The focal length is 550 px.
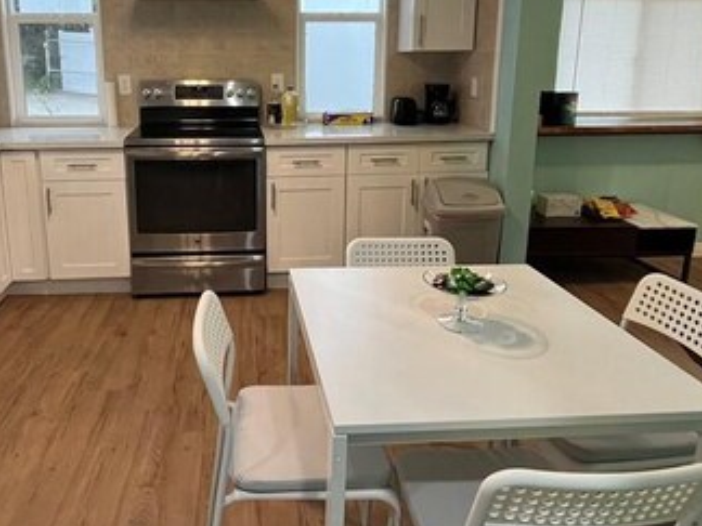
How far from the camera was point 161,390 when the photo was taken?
2.38m

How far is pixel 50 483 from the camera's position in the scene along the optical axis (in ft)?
6.10

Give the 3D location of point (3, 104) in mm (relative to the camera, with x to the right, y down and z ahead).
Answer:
(-2269, -1022, 3192)

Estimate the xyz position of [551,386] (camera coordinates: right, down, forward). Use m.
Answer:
(0.39, 0.23, 1.27)

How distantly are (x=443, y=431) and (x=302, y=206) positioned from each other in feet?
7.37

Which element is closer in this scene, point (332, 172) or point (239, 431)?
point (239, 431)

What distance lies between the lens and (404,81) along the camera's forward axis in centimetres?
370

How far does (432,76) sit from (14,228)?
9.23 ft

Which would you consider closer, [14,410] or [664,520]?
[664,520]

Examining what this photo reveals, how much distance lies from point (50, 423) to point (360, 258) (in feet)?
4.46

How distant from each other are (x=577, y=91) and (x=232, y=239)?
2.50m

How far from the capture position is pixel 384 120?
12.3ft

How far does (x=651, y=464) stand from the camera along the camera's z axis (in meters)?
1.55

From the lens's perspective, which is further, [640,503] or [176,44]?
[176,44]

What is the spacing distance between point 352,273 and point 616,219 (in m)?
2.46

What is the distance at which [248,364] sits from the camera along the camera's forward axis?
2613 millimetres

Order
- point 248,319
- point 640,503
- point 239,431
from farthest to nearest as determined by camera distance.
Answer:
1. point 248,319
2. point 239,431
3. point 640,503

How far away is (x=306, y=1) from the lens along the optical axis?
341 centimetres

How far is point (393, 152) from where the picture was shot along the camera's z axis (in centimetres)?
322

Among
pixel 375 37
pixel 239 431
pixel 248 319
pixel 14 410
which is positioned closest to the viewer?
pixel 239 431

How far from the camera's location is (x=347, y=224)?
10.9 ft

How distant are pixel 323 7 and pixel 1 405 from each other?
288 cm

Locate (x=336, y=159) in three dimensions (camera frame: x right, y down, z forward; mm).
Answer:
(-102, -619, 3161)
